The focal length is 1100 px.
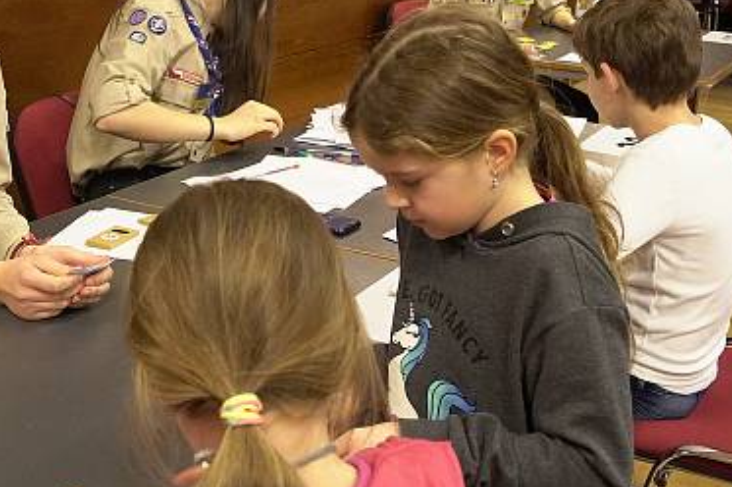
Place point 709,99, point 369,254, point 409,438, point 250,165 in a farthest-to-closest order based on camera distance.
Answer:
point 709,99
point 250,165
point 369,254
point 409,438

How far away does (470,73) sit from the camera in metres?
1.25

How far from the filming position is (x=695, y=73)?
1998 mm

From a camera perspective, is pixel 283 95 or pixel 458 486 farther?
pixel 283 95

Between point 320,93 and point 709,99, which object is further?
point 709,99

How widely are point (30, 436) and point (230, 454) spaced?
0.65 meters

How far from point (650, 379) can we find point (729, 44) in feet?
9.59

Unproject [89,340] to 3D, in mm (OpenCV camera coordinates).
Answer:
(-399, 140, 1552)

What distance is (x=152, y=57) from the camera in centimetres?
264

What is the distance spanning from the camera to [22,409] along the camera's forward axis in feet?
4.41

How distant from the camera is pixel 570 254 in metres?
1.22

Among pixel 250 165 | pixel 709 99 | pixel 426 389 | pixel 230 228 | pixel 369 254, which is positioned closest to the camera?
pixel 230 228

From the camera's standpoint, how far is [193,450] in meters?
0.89

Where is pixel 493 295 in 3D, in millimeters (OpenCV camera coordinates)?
(143, 59, 1263)

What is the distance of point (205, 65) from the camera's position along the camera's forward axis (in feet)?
8.97

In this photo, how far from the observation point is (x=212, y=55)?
2.75m

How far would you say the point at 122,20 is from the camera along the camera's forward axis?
2639 mm

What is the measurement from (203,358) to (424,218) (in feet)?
1.81

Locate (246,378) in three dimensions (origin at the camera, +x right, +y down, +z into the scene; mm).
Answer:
(-88, 98, 795)

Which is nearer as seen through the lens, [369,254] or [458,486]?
[458,486]

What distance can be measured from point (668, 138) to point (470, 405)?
2.76ft

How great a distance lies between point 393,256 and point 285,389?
3.92 ft

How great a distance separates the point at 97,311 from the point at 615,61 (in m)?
1.04
